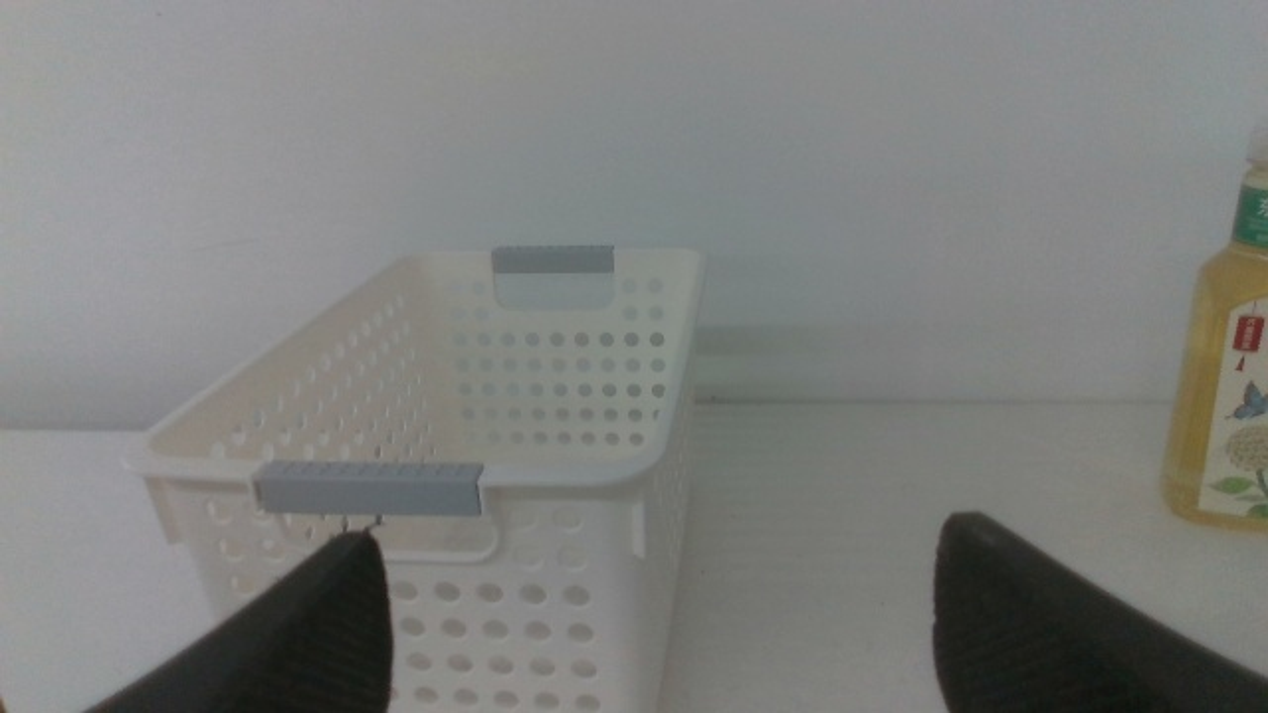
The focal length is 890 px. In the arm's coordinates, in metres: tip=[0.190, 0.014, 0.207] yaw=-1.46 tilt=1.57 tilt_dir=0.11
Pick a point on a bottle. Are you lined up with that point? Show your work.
Bottle: at (1217, 442)
Spot straight below the gripper: below the picture
Offset right in the picture ~ 0.287 m
Offset up in the picture ~ 0.300 m
Picture right, in the arm's axes = (cos(yaw), sin(yaw)) = (cos(-1.46), sin(-1.46)) = (0.111, -0.994)
Picture up, in the arm's axes = (-sin(yaw), cos(yaw)) = (0.994, 0.111)
Move = offset right * picture right + offset up * picture up = 0.287 * (0.111, -0.994) + 0.300 * (0.994, 0.111) = (0.330, -0.252) m
New position = tip + move = (0.190, 0.014) + (0.330, -0.252) = (0.520, -0.238) m
Distance to move = sqrt(0.330**2 + (-0.252)**2) = 0.415 m
Lined up (within 0.02 m)? 0.415 >= 0.02, so no
